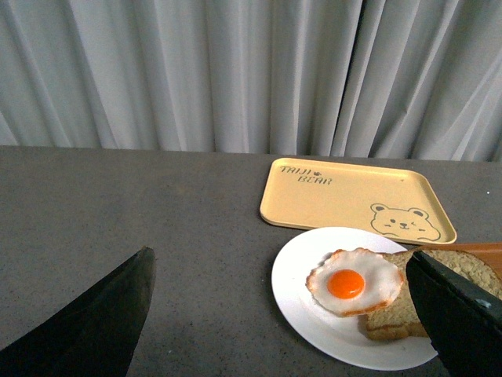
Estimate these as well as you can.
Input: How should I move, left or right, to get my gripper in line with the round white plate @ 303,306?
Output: My answer: right.
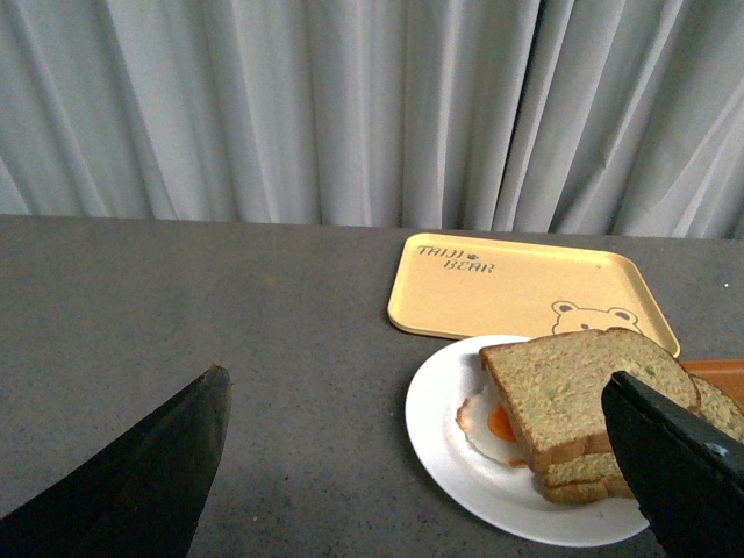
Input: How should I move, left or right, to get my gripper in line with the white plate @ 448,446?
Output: My answer: right.
